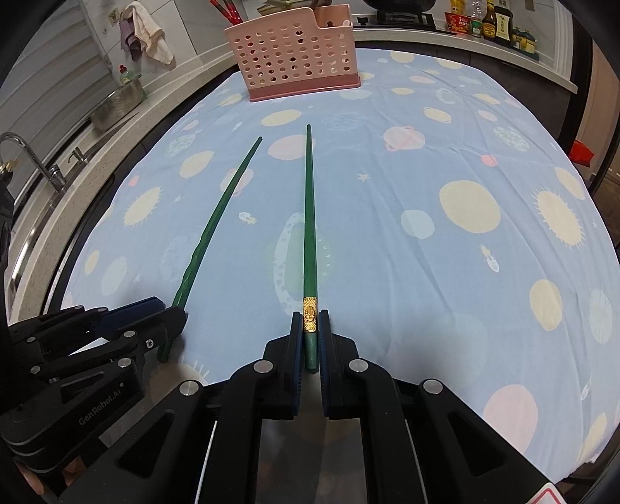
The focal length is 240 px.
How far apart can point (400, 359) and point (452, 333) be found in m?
0.03

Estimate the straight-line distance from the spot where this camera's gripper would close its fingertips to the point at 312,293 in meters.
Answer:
0.02

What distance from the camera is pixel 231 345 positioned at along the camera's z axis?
128 millimetres

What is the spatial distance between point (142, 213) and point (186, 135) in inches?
6.36

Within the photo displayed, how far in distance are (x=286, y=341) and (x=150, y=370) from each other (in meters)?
0.11

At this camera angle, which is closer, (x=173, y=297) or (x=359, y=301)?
(x=359, y=301)

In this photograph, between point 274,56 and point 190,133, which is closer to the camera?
point 274,56

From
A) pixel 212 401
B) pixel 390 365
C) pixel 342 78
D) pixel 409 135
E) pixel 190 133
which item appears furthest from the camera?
pixel 190 133

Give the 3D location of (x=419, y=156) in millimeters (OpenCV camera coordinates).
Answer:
(94, -91, 180)

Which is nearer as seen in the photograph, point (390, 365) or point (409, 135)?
point (390, 365)

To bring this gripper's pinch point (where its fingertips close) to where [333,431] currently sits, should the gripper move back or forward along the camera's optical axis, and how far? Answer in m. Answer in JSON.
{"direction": "back", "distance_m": 0.035}

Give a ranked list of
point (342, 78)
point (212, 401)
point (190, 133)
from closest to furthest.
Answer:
point (212, 401)
point (342, 78)
point (190, 133)

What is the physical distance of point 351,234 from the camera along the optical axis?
0.497 ft

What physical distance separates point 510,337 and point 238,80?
2.146ft

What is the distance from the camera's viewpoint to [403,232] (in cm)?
14.5

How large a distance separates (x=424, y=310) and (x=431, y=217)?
66 millimetres

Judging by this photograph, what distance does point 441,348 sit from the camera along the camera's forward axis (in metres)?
0.10

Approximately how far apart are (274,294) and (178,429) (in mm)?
100

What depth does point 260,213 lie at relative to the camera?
0.18m

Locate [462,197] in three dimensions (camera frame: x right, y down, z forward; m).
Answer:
(0.113, -0.047, 0.150)

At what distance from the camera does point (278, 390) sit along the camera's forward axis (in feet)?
0.23

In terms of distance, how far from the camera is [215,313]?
0.14 m

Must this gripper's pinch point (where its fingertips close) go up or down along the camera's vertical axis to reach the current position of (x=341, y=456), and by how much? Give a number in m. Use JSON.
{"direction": "down", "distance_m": 0.057}

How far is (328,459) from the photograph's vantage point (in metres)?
0.09

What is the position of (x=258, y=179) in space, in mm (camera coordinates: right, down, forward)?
(-47, -72, 202)

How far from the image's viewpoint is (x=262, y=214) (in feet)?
0.58

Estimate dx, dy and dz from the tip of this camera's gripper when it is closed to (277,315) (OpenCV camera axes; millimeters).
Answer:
(-20, -5, 4)
